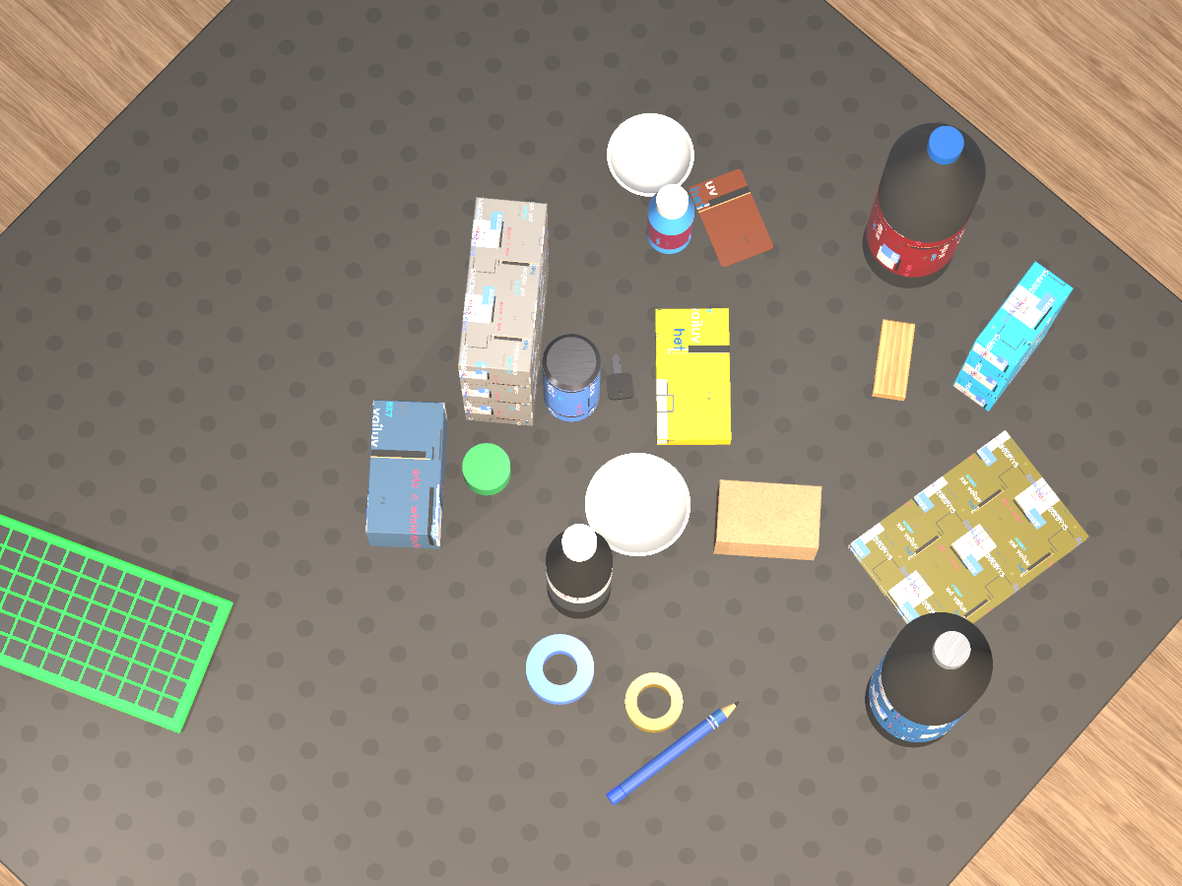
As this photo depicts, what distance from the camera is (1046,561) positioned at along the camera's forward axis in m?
2.87

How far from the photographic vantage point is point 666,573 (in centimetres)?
288.1

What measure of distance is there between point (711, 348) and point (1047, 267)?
1.101 feet

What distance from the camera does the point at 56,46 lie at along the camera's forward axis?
3.96 metres

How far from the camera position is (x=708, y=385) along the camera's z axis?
289.6 centimetres

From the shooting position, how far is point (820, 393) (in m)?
2.92

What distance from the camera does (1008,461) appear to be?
113.82 inches

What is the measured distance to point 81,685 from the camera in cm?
284.1

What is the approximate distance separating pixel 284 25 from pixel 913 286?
0.66 metres

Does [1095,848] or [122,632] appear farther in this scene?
[1095,848]

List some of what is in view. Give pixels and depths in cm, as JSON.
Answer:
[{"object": "box", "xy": [407, 474], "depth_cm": 283.0}]

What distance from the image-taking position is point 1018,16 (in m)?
3.98

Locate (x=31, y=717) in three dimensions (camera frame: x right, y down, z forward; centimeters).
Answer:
(-51.7, 25.3, 284.8)

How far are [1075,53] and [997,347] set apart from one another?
51.83 inches

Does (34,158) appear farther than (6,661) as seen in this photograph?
Yes

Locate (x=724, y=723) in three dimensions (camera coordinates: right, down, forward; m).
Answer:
(0.123, 0.259, 2.851)

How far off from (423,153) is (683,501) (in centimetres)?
42.6
